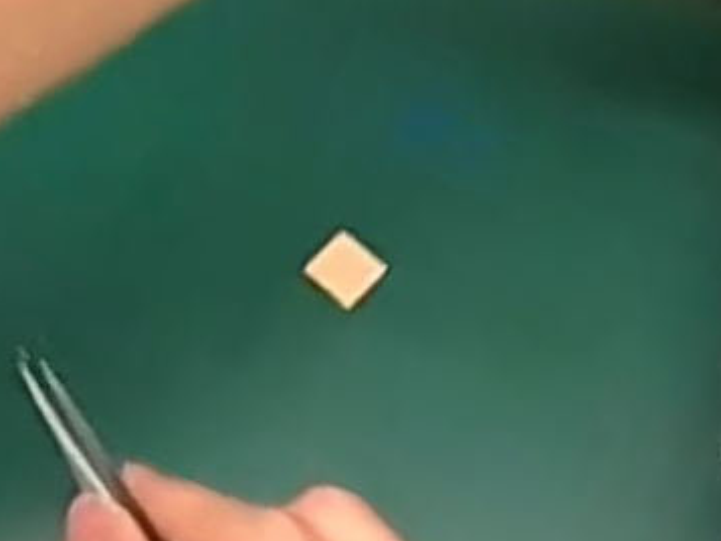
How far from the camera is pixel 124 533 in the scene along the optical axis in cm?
30.8

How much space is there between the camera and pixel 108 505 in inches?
12.36

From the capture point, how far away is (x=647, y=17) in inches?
16.18

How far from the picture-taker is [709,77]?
40.9 cm
